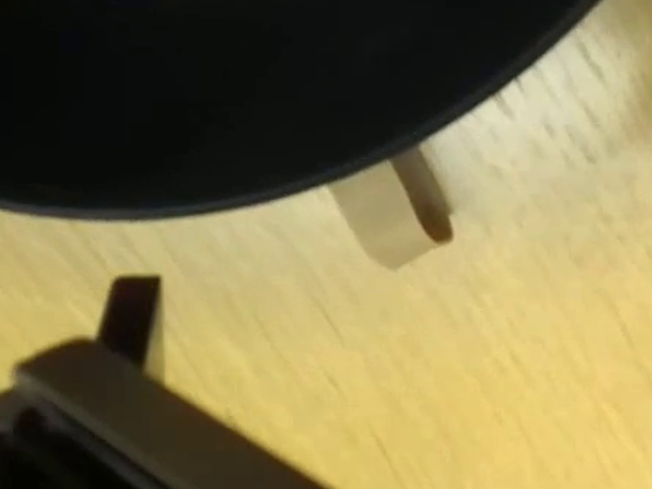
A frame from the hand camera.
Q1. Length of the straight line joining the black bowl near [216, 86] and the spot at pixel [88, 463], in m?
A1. About 0.081 m

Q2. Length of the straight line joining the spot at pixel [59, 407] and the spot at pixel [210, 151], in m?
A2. About 0.059 m

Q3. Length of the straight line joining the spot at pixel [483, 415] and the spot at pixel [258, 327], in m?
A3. About 0.055 m

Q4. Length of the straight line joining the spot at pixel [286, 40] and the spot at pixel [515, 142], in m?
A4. About 0.062 m

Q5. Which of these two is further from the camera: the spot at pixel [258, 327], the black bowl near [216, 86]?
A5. The spot at pixel [258, 327]

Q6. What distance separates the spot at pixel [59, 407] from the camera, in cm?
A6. About 11.1 cm

